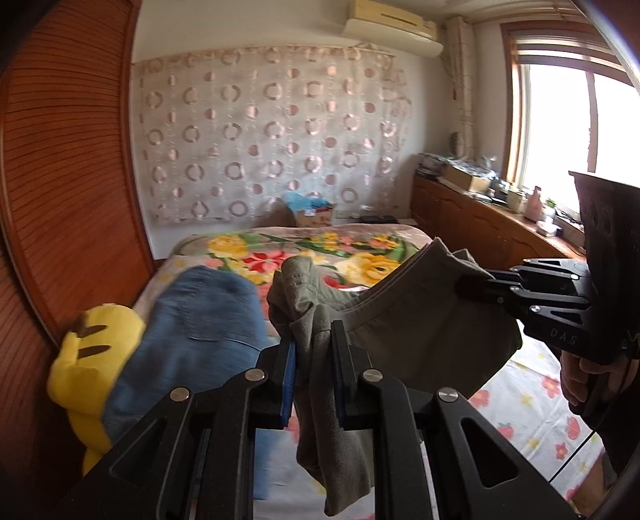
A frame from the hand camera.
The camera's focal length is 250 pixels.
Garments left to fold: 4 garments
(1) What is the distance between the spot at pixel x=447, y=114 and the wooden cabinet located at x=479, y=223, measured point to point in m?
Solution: 1.16 m
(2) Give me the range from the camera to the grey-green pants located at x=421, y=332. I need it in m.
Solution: 0.16 m
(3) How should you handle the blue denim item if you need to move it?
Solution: Grip a thick fold of the fabric firmly and lift it slowly so it doesn't drag other things along.
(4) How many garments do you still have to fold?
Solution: I still have 4 garments to fold.
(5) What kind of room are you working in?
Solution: I'm in a bedroom, beside a bed with floral bedding.
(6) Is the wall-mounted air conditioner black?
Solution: No, it is a pale yellowish cream colour.
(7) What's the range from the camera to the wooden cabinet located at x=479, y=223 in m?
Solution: 1.36 m
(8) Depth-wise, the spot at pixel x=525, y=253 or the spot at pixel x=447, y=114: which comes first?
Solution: the spot at pixel x=525, y=253
